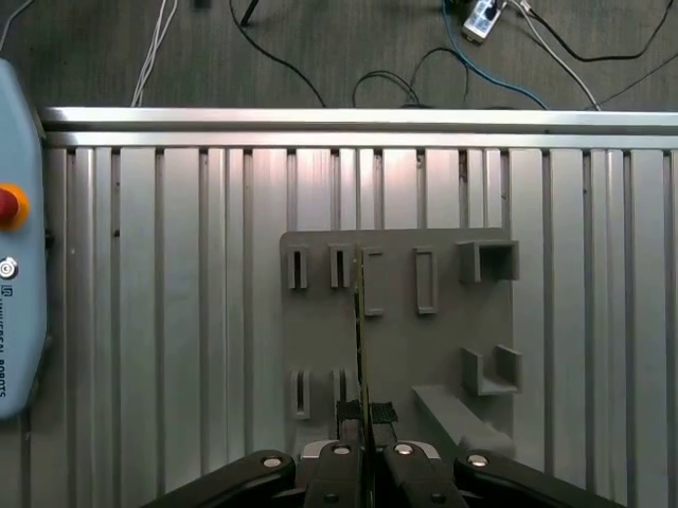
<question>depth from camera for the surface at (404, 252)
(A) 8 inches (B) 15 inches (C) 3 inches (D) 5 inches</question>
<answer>B</answer>
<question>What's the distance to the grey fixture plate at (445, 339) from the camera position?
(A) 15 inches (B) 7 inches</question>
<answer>A</answer>
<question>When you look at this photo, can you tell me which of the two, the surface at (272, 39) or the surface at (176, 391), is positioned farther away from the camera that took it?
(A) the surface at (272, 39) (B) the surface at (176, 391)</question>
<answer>A</answer>
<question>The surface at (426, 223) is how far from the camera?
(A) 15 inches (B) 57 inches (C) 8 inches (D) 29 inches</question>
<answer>A</answer>
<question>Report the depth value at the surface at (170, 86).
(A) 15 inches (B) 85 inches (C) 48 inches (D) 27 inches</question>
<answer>C</answer>
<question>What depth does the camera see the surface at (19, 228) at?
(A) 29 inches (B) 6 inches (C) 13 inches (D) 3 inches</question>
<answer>C</answer>
